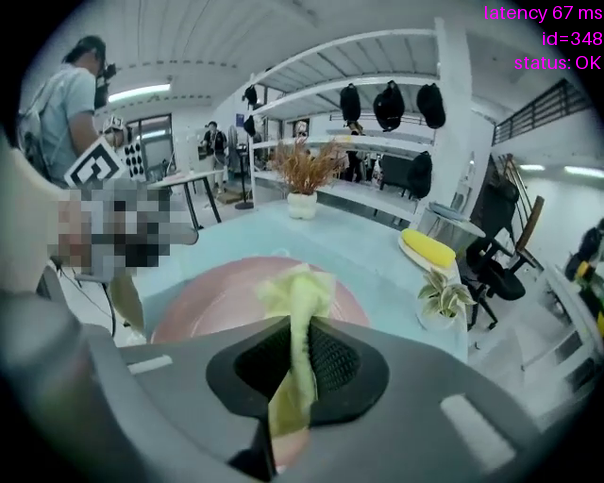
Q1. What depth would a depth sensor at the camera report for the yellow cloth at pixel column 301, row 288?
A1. 10.4 centimeters

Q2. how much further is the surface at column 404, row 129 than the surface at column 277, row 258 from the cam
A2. 284.4 centimeters

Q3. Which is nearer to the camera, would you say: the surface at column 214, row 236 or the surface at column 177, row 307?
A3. the surface at column 177, row 307

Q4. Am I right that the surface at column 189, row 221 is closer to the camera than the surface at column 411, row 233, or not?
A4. no

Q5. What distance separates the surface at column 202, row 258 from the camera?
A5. 27.9 centimeters

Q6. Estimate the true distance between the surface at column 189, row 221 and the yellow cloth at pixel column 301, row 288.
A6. 269.3 centimeters

